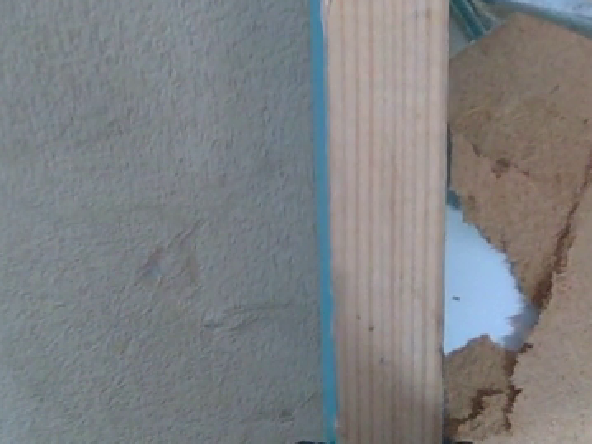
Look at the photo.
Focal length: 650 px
Q: What's the camera depth reading for point (328, 403)?
A: 84 millimetres
Q: How far away does point (586, 367) sit from the point where this was shot?
A: 90 millimetres
Q: What's the z-distance of point (267, 349) from the camera?
A: 97 millimetres
